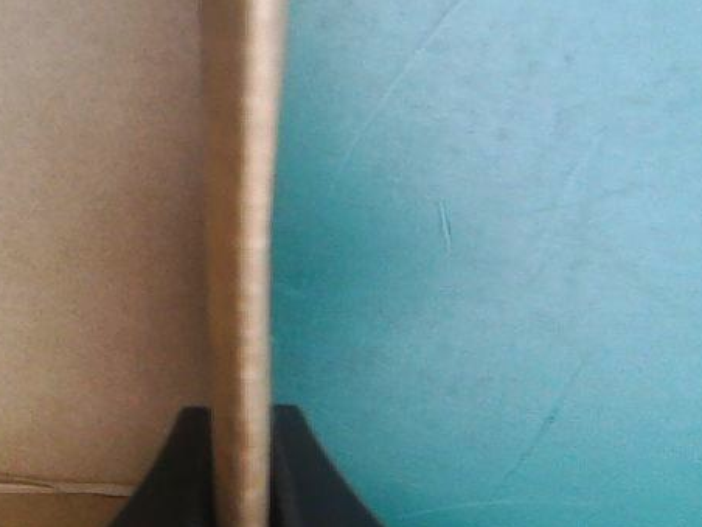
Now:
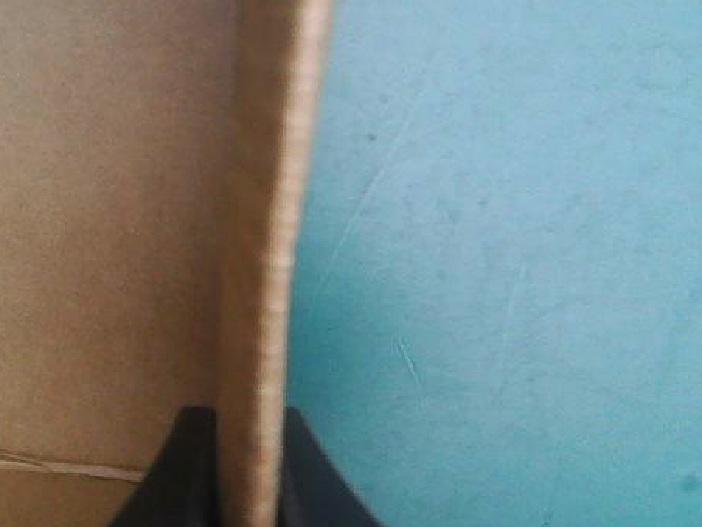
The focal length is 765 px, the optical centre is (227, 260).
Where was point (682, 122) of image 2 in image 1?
out of view
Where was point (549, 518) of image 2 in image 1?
[556, 412]
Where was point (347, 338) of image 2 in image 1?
[382, 187]
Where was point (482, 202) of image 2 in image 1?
[568, 57]
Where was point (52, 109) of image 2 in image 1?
out of view
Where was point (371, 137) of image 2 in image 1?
out of view
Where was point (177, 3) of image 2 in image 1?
out of view
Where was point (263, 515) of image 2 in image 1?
moved
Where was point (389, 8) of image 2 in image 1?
out of view
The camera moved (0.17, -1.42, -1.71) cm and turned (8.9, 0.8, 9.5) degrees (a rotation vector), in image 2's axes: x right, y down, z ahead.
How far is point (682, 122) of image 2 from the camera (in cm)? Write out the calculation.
In image 1: out of view, so can't triangulate
Estimated depth ≈ 18.5 cm
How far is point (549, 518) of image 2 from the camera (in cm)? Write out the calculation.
In image 1: (556, 412)
Lens distortion: small
Without the rotation = (556, 412) rotated by (-8.9, -0.8, -9.5) degrees = (587, 480)
Disparity in x = 587 - 549 = 38 px
Pixels from centre = 587 - 227 = 360 px
Depth = (focal length · move right - pixels from centre · move ahead) / disparity = (765 · 0.17 - 360 · (-1.71)) / 38 = (130.05 - (-615.6)) / 38 = 745.65 / 38 = 19.6 cm
